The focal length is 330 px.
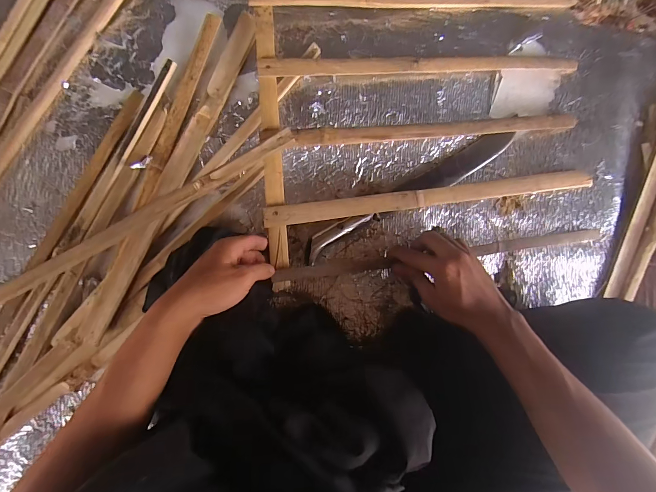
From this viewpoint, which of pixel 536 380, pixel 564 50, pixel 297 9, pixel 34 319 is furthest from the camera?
pixel 564 50

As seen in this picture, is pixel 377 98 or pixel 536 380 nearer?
pixel 536 380

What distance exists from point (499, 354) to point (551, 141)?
1.221ft

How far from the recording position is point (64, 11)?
17.13 inches

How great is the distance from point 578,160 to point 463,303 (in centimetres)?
35.3

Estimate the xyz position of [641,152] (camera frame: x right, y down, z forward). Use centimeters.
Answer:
(51.2, -15.3, 53.5)

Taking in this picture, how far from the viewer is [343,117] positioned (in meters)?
0.476

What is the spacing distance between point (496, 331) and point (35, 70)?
66.6 centimetres

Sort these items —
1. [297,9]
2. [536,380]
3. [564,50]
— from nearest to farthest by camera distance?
1. [536,380]
2. [297,9]
3. [564,50]

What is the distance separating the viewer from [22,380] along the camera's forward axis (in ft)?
1.359

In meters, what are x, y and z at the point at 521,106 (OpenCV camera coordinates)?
(0.309, -0.223, 0.524)

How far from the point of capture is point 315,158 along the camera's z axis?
0.483m

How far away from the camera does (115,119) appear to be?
0.436 m

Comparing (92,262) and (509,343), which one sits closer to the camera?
(509,343)

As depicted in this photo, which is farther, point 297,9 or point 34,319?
point 297,9

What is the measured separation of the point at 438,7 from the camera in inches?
19.75

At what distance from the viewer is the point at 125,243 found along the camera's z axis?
433 millimetres

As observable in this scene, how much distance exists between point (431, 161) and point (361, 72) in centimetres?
16.7

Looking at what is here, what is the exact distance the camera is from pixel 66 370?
0.426 meters

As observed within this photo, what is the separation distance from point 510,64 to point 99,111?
60.4 centimetres

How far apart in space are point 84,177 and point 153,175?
0.287 feet

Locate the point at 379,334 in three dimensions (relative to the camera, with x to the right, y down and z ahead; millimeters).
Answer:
(77, 132, 489)

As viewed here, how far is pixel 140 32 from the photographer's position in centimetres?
44.8
